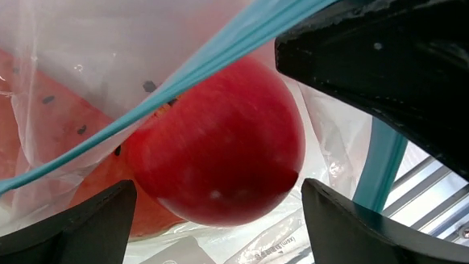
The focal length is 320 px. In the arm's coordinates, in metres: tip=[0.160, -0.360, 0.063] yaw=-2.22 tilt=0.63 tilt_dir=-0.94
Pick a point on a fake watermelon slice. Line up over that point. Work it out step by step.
Fake watermelon slice: pixel (61, 119)
Spot straight below the gripper: (217, 188)
Offset right in the image ≈ -0.077 m
Offset up in the image ≈ 0.028 m
Image right, in the arm's axes = (cos(yaw), sin(yaw)) = (cos(-2.22), sin(-2.22)) = (-0.605, -0.797)
Image up, in the arm's axes = (-sin(yaw), cos(yaw)) = (0.797, -0.605)
Move = offset right × image right + offset up × image up = -0.077 × (-0.605, -0.797) + 0.028 × (0.797, -0.605) = (0.069, 0.044) m
Goal = tip + move = (0.160, -0.360) + (0.069, 0.044) = (0.229, -0.316) m
Length of the move = √(0.069² + 0.044²) = 0.082 m
Already lined up (within 0.02 m)? 0.082 ≥ 0.02, so no
